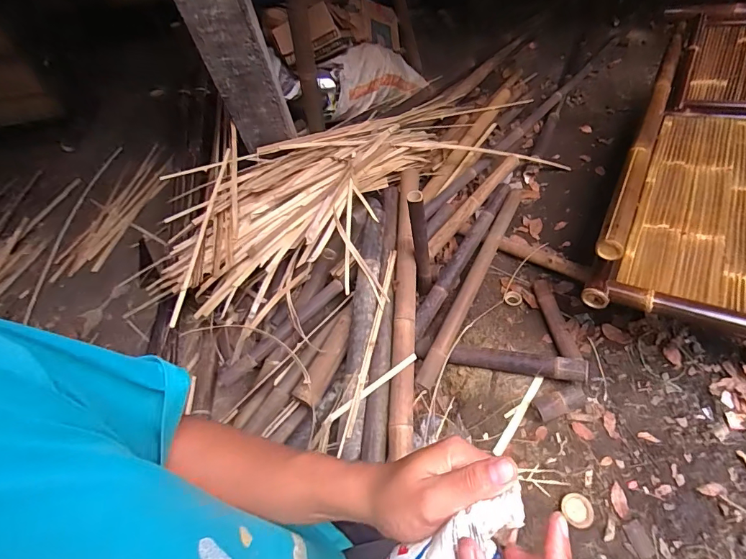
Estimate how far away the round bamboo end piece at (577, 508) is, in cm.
120.8
